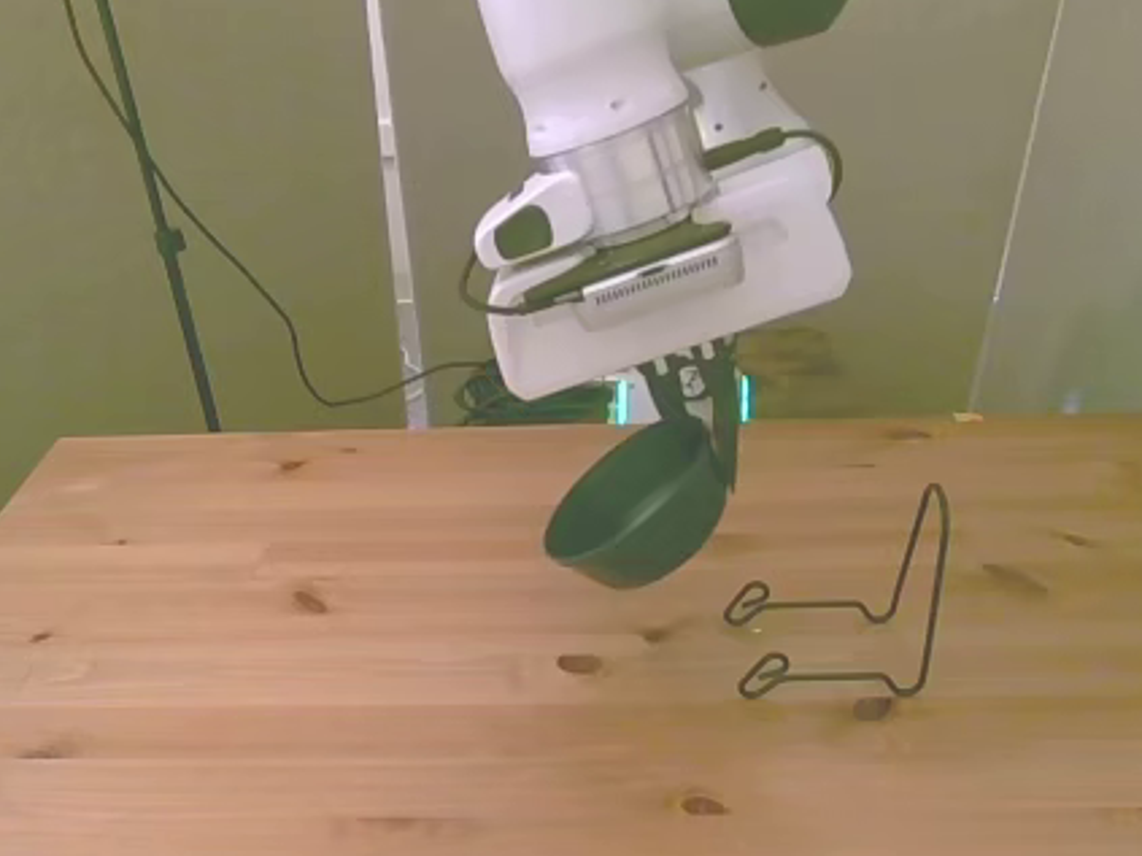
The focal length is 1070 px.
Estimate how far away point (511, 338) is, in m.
0.59
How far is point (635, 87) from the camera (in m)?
0.51
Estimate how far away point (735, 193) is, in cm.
55.2
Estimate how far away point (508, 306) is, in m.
0.58
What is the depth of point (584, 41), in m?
0.50
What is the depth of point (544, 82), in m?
0.52
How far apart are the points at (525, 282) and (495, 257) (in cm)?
2.2
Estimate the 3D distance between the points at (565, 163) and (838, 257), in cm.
15.4
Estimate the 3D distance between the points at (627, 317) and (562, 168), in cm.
9.0
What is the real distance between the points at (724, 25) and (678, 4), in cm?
2.7
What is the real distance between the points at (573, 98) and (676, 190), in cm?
6.8
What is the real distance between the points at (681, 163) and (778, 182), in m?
0.06
